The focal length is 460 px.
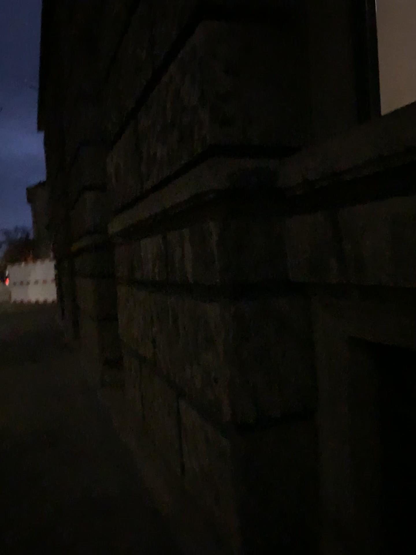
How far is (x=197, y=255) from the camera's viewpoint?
194 cm

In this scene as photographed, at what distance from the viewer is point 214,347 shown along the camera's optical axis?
5.71ft

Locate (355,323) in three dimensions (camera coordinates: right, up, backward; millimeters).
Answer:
(493, -172, -1542)

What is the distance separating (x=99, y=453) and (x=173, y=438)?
1313 mm

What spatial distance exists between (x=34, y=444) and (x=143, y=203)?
232cm

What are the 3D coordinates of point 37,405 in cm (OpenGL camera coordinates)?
(-174, -137, -473)

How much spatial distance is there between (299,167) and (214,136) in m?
0.32

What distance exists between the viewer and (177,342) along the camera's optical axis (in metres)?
2.16

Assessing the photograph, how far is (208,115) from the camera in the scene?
1663 mm

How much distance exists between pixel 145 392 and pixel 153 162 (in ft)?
4.79

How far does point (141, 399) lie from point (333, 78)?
7.42ft

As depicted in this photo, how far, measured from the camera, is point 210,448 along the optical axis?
6.18 ft

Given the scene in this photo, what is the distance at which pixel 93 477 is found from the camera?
10.1 feet

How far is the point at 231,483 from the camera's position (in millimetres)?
1762

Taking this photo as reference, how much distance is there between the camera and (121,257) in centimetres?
354

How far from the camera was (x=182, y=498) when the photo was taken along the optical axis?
2.42 m

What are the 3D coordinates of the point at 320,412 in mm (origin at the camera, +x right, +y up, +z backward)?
(440, -544, -1795)
